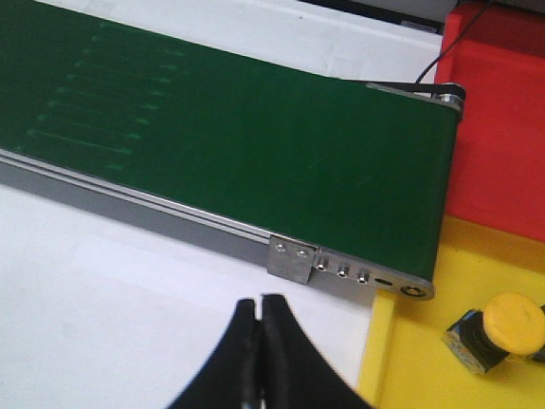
Query: Is the yellow tray @ (x=430, y=407) closer to the right or left edge of the photo?
Result: right
Query: If a spotlight crossed the photo starting at the right edge, would it light the yellow tray @ (x=430, y=407) after or before lighting the centre?
Result: before
